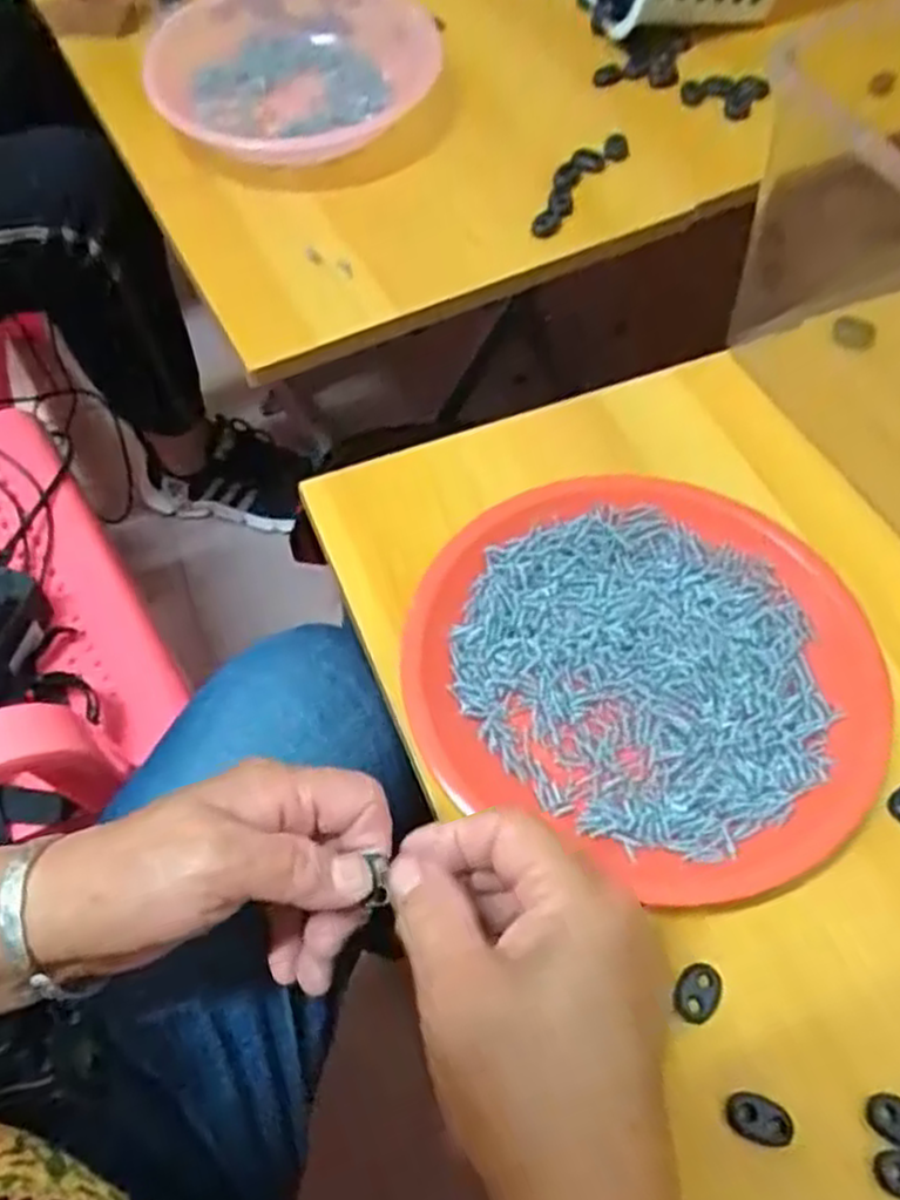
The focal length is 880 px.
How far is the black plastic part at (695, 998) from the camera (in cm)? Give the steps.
Edges: (698, 963), (698, 1026)
True size ≈ 2.4 cm
Apparent size = 1026 - 963 = 63 px
Depth = focal length * true size / apparent size = 880 * 2.4 / 63 = 33.5 cm
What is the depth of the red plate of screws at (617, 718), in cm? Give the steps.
Edges: (403, 696), (893, 696)
True size ≈ 21.3 cm
Apparent size = 893 - 403 = 490 px
Depth = focal length * true size / apparent size = 880 * 21.3 / 490 = 38.3 cm
